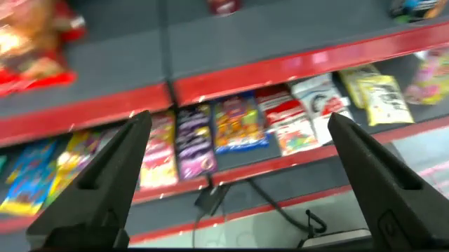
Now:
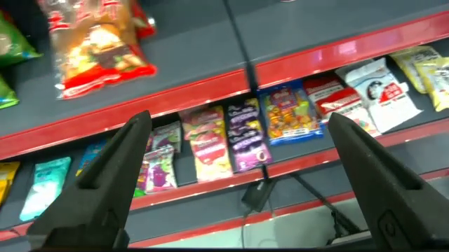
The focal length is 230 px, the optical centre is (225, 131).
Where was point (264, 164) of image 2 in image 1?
[209, 171]
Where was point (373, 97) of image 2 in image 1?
[316, 110]
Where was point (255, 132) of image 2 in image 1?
[202, 140]
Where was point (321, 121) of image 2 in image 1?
[267, 131]
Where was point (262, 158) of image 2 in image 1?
[207, 166]
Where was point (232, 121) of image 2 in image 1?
[181, 127]
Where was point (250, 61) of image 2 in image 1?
[170, 77]
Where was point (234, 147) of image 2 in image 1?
[181, 154]
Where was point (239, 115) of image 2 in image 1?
[189, 121]
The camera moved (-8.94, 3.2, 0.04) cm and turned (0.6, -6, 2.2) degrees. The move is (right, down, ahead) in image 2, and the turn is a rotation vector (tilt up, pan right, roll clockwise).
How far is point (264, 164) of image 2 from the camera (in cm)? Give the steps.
Same point in image 1: (209, 171)
Lens distortion: small
Without the rotation = (209, 171) rotated by (-0.6, 6, -2.2) degrees = (235, 174)
Parallax in x = 235 − 264 = -29 px
Pixels from centre = 235 − 225 = 10 px
Depth = (focal length × move right − pixels from centre × move ahead) ÷ parallax = (230 × (-8.94) − 10 × 0.04) ÷ (-29) = (-2056.2 − 0.4) ÷ (-29) = -2056.6 ÷ (-29) = 70.9 cm
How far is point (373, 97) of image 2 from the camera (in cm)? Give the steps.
Same point in image 1: (316, 110)
Lens distortion: small
Without the rotation = (316, 110) rotated by (-0.6, 6, -2.2) degrees = (344, 107)
Parallax in x = 344 − 373 = -29 px
Pixels from centre = 344 − 225 = 119 px
Depth = (focal length × move right − pixels from centre × move ahead) ÷ parallax = (230 × (-8.94) − 119 × 0.04) ÷ (-29) = (-2056.2 − 4.76) ÷ (-29) = -2060.96 ÷ (-29) = 71.1 cm
